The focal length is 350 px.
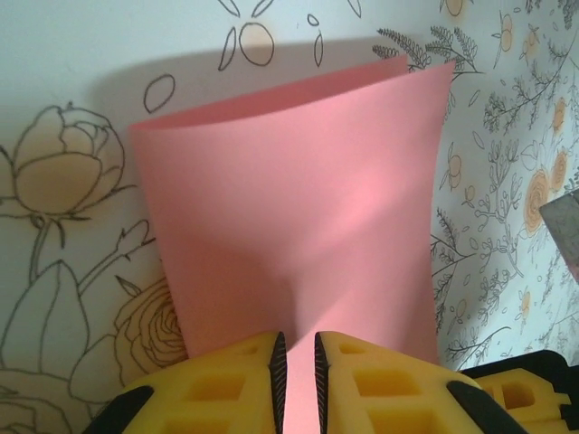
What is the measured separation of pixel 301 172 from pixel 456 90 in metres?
0.085

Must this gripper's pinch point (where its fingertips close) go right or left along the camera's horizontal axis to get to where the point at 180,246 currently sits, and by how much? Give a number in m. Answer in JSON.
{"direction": "left", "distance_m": 0.025}

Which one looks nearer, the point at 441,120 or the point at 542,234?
the point at 441,120

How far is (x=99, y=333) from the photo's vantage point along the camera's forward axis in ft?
0.218

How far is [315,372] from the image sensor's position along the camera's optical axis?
10.3 centimetres

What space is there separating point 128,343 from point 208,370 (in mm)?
17

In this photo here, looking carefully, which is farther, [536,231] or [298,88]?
[536,231]

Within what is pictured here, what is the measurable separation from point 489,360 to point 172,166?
0.692 ft

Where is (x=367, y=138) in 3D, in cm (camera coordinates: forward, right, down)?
(10.3, 2.2, -2.3)

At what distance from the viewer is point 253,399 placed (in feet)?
0.194

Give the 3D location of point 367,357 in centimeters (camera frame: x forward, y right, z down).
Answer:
(7.3, 1.6, 2.9)

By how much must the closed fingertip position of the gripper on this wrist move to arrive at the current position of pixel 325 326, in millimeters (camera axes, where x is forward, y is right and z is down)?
(12, 8, -2)

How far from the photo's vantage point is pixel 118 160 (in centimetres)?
6.4

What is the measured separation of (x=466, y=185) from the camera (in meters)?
0.151

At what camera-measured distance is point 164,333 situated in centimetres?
7.5

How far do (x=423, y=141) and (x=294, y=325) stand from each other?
77mm

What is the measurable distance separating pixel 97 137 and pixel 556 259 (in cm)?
30.7

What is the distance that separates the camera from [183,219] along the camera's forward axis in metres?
0.073

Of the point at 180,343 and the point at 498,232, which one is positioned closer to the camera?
the point at 180,343

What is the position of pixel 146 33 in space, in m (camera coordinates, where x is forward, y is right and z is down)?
(0.064, -0.027, -0.034)

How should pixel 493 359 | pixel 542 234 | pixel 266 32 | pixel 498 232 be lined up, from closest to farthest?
pixel 266 32 → pixel 498 232 → pixel 493 359 → pixel 542 234

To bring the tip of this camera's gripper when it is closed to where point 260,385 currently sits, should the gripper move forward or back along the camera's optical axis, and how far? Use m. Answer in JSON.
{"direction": "back", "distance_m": 0.030}

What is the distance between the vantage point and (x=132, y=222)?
0.067m

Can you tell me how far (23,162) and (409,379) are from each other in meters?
0.077

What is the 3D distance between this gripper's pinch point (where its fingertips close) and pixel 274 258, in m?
0.026

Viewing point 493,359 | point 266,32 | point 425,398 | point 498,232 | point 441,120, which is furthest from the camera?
point 493,359

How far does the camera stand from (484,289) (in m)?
0.181
